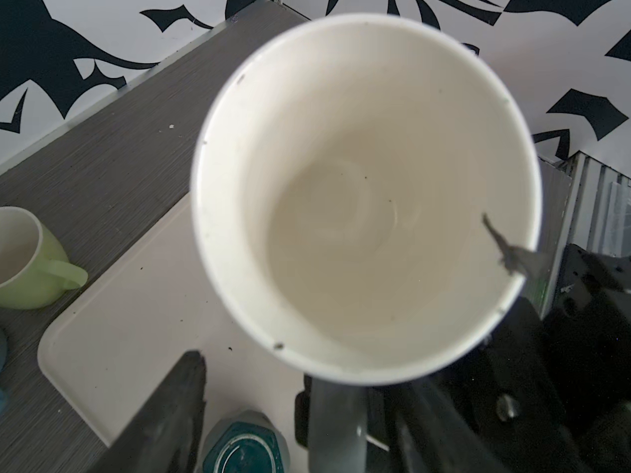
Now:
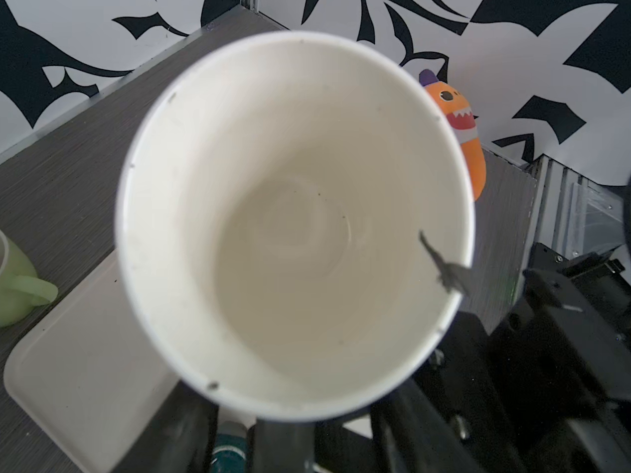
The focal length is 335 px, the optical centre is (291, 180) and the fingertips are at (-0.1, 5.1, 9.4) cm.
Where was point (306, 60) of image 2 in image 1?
[368, 42]
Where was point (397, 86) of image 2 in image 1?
[464, 68]
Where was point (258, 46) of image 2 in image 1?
[322, 28]
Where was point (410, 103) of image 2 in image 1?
[476, 85]
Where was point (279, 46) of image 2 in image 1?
[342, 28]
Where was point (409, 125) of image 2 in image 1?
[473, 107]
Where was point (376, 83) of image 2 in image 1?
[440, 65]
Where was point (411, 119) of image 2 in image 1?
[476, 101]
